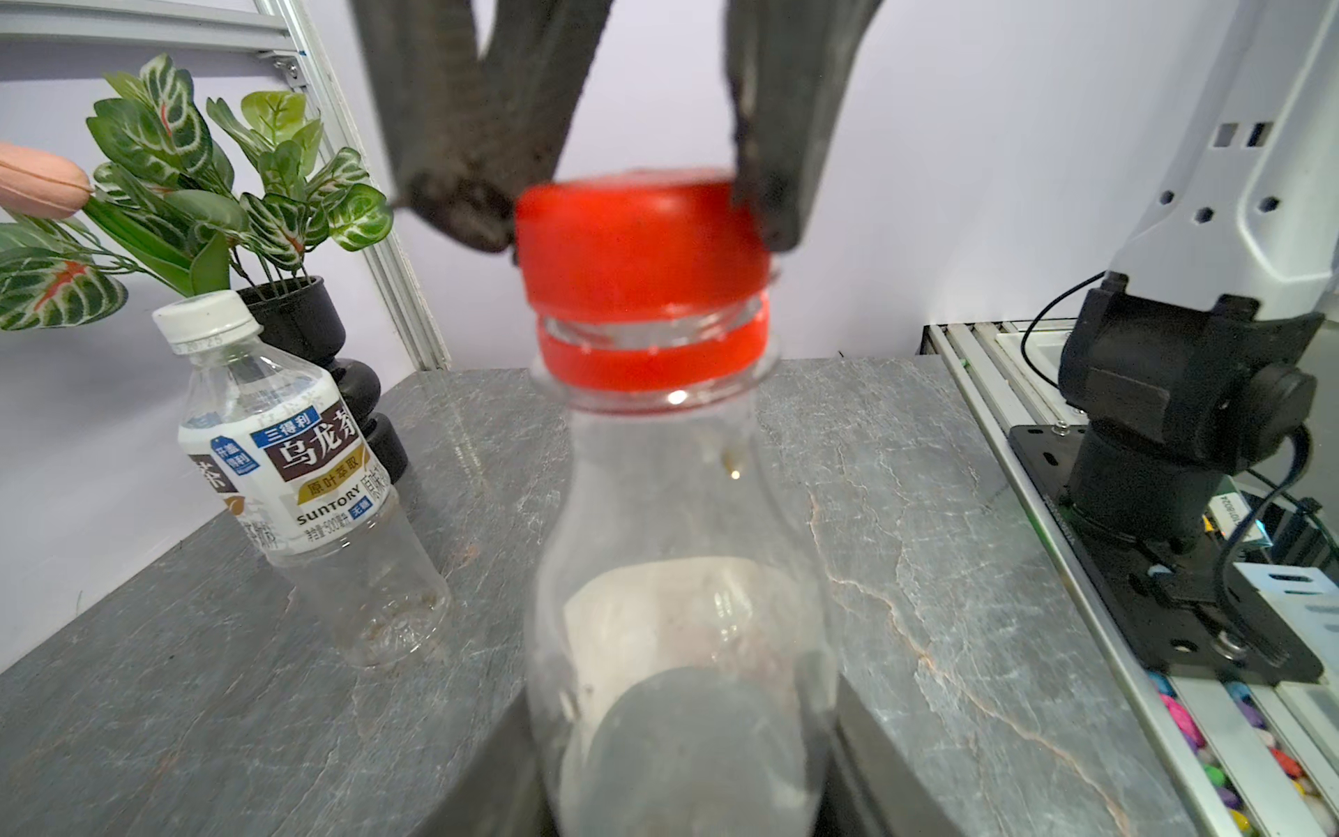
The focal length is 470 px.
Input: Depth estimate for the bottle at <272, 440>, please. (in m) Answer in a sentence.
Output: The range from the camera to the bottle at <272, 440> is 0.210 meters.
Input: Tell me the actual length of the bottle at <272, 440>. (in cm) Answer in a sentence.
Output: The maximum extent of the bottle at <272, 440> is roughly 21.4 centimeters.
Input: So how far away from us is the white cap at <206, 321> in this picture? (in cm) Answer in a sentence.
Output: The white cap at <206, 321> has a depth from the camera of 19.8 centimeters.
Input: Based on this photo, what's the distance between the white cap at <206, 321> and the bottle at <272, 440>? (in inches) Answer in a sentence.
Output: Taking depth into account, the white cap at <206, 321> and the bottle at <272, 440> are 2.1 inches apart.
